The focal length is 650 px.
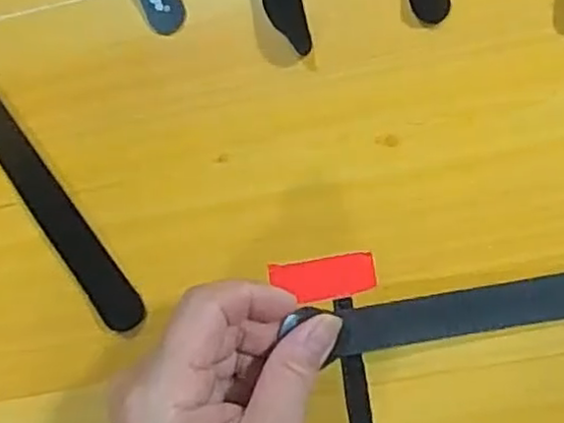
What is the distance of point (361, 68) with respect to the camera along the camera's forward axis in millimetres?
294

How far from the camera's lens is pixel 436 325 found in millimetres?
290

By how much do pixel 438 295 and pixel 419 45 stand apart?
0.112m

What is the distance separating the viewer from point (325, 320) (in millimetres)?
283

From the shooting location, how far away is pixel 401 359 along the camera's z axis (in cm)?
29.6

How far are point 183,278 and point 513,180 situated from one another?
157 mm

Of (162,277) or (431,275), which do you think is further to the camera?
(162,277)

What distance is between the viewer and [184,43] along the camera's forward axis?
31.5cm

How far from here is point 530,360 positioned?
0.282 metres

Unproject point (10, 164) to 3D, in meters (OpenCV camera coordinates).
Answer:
(-0.132, -0.025, 0.339)

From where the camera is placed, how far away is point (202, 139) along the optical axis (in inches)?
12.30

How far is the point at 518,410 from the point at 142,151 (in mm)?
206

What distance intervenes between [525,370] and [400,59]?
14.7 cm

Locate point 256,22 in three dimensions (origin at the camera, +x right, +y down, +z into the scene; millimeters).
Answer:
(-12, -91, 304)

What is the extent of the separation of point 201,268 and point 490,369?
0.450 ft

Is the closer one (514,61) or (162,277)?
(514,61)

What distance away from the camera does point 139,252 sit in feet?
1.063

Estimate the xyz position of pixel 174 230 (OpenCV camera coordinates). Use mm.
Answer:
(-49, 7, 318)

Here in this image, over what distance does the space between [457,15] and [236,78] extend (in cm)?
10.7

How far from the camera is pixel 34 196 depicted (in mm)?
337
